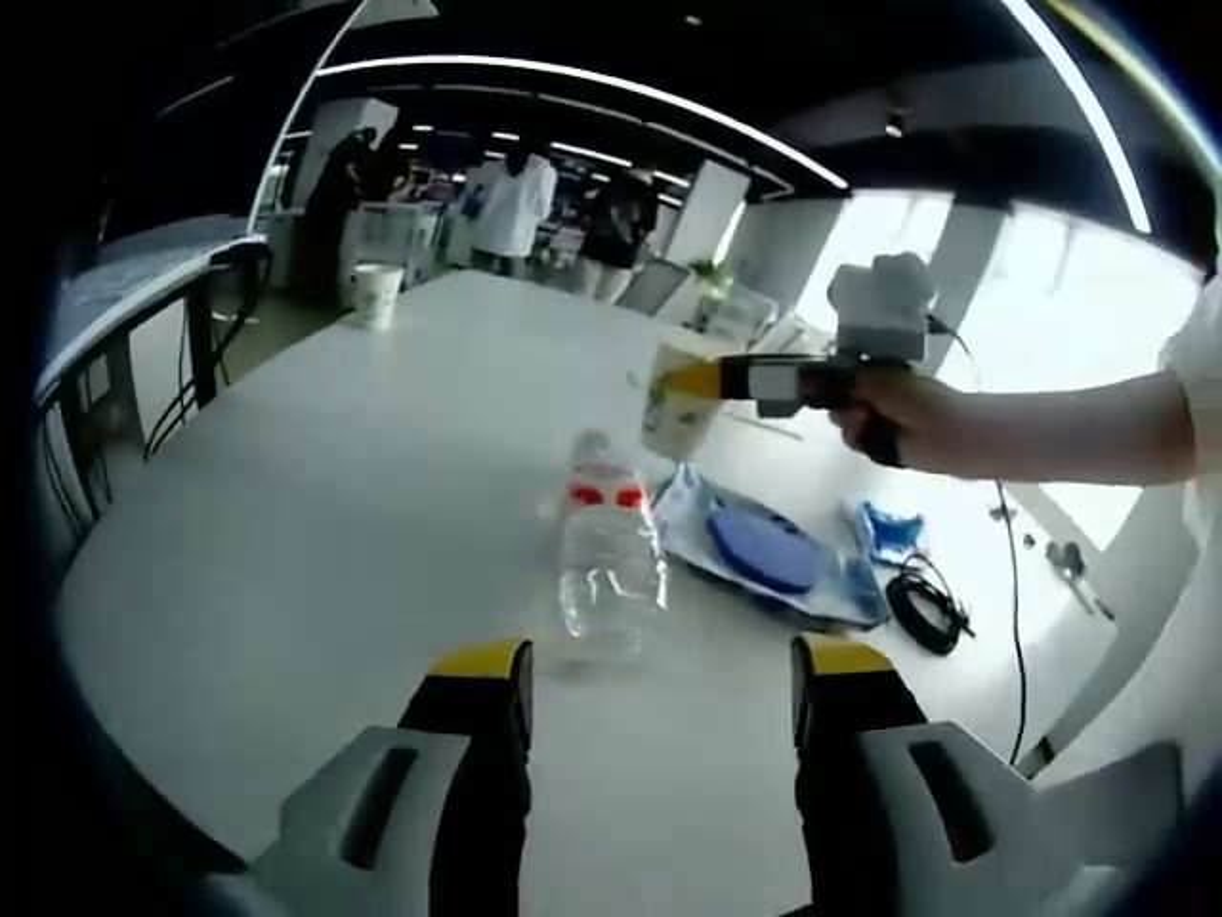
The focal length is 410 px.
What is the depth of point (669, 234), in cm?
499.6
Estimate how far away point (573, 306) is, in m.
0.883
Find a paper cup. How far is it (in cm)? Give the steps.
Location: (676, 421)
Endpoints: (649, 394), (714, 416)
Span in the image = sqrt((714 - 649)^2 + (416 - 394)^2) = 69 px
Actual span: about 5.1 cm
Distance from the camera = focal length * actual span / span in the image = 410 * 5.1 / 69 = 30.3 cm
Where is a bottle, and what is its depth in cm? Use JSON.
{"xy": [613, 564], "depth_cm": 19.7}
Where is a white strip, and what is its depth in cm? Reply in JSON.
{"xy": [757, 134], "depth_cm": 288.8}
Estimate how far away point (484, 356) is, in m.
0.469
